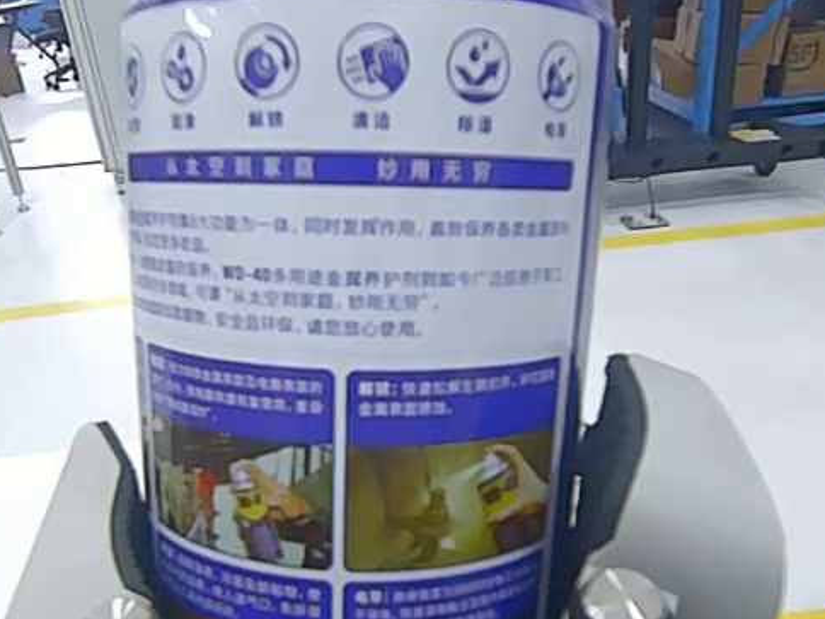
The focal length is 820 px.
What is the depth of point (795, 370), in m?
1.566
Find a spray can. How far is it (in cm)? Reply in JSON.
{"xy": [365, 48], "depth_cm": 7.8}
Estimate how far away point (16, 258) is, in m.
2.885
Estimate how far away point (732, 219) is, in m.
2.343
